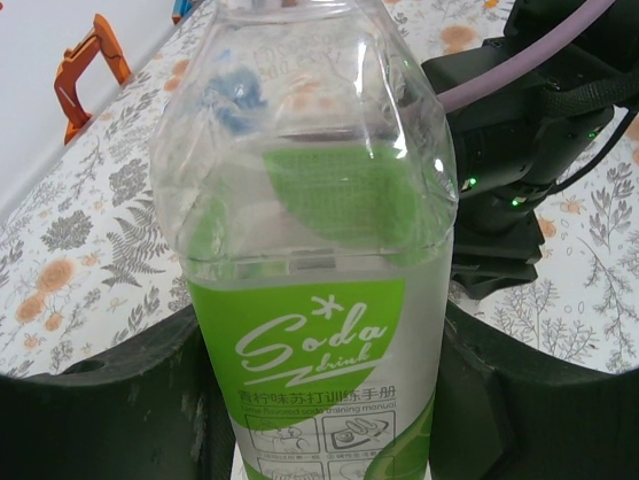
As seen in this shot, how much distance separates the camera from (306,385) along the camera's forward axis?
8.8 centimetres

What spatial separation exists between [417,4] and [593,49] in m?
0.532

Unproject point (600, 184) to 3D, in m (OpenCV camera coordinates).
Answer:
(0.283, -0.056, 0.444)

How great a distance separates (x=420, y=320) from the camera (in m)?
0.084

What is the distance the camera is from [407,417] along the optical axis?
9.6 cm

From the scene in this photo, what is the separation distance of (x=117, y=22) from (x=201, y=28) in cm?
12.7

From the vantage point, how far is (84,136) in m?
0.626

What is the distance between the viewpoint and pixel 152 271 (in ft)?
1.575

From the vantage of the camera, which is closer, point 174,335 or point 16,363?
point 174,335

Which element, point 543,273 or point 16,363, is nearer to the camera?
point 543,273

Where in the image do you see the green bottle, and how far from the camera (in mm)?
(308,180), 72 mm

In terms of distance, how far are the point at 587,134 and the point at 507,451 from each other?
0.225m

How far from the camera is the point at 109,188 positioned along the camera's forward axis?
1.835 feet

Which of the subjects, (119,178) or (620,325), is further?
(119,178)

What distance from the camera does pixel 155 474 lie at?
0.075 metres

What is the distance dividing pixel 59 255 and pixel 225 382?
50.5cm

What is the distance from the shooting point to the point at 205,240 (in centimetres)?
7.6

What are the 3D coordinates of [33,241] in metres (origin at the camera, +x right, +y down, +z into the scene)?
(-0.339, 0.002, 0.534)
